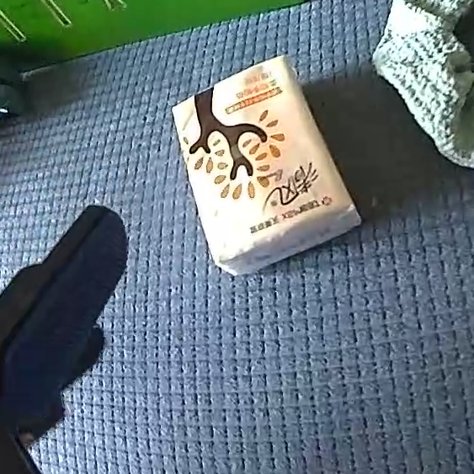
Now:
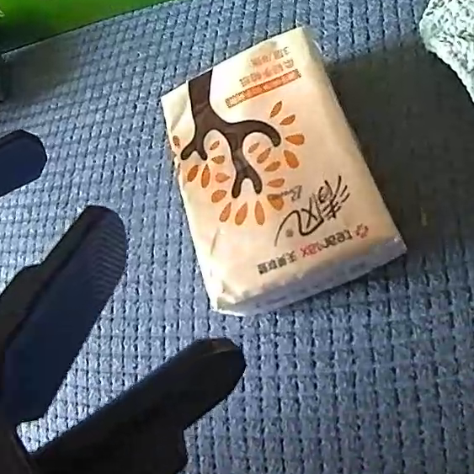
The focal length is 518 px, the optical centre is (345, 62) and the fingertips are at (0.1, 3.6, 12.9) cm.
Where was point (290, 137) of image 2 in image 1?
[274, 135]
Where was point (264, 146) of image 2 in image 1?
[255, 142]
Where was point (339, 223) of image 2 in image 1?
[310, 195]
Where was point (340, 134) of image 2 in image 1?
[311, 133]
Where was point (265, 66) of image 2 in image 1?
[255, 84]
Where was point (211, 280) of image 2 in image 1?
[214, 242]
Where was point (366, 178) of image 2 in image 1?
[331, 166]
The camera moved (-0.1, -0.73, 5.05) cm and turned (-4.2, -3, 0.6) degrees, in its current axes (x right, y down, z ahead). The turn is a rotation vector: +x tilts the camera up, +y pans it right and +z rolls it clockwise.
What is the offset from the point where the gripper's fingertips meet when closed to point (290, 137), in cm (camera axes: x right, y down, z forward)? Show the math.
In image 1: (274, 135)
Lens distortion: small
Without the rotation = (274, 135) rotated by (4.2, 3, -0.6) degrees = (302, 97)
Disparity in y = 97 - 137 = -40 px
Pixels from centre = 97 - 62 = 35 px
Depth = (focal length · move down - pixels from centre · move ahead) / disparity = (518 · (-0.73) - 35 · 5.05) / (-40) = (-378.14 - 176.75) / (-40) = -554.89 / (-40) = 13.9 cm
Right of the camera = (x - centre x) · depth / focal length = (290 - 345) · 13.9 / 518 = -1.5 cm
Down from the camera = (y - centre y) · depth / focal length = (137 - 62) · 13.9 / 518 = 2.0 cm
From the fingertips = (right, down, depth) - fingertips = (-1.5, 2.0, 13.9) - (0.1, 3.6, 12.9) = (-1.6, -1.6, 1.0) cm
Between the fingers? maybe
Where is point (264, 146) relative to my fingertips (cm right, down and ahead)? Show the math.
In image 1: (255, 142)
Lens distortion: small
Without the rotation = (255, 142) rotated by (4.2, 3, -0.6) degrees = (284, 104)
Disparity in y = 104 - 146 = -42 px
Pixels from centre = 104 - 62 = 42 px
Depth = (focal length · move down - pixels from centre · move ahead) / disparity = (518 · (-0.73) - 42 · 5.05) / (-42) = (-378.14 - 212.1) / (-42) = -590.24 / (-42) = 14.1 cm
Right of the camera = (x - centre x) · depth / focal length = (264 - 345) · 14.1 / 518 = -2.2 cm
Down from the camera = (y - centre y) · depth / focal length = (146 - 62) · 14.1 / 518 = 2.3 cm
From the fingertips = (right, down, depth) - fingertips = (-2.2, 2.3, 14.1) - (0.1, 3.6, 12.9) = (-2.3, -1.3, 1.2) cm
Between the fingers? maybe
